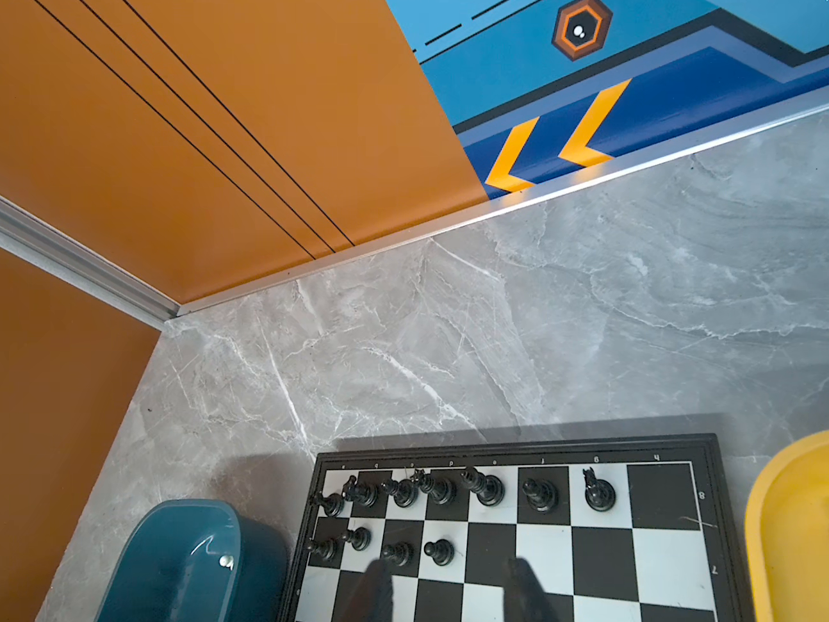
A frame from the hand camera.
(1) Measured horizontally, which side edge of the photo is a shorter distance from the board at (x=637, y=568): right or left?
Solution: right
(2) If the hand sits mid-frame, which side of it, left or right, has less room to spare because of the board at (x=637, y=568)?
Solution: right
